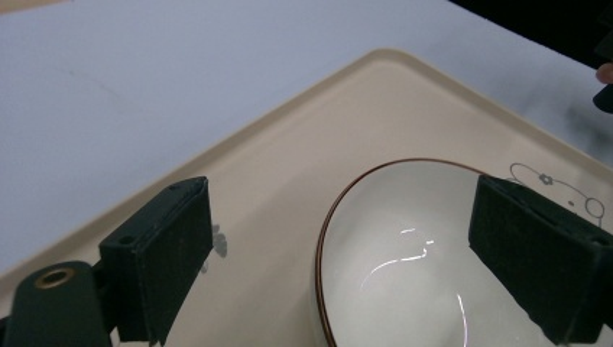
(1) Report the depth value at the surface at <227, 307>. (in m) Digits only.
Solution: 0.154
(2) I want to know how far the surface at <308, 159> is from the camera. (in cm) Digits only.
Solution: 21.8
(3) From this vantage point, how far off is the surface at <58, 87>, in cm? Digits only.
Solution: 22.1
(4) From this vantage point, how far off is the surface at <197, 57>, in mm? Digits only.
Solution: 267
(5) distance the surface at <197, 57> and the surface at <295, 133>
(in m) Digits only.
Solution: 0.117
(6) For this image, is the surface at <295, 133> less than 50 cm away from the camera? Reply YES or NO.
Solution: YES.
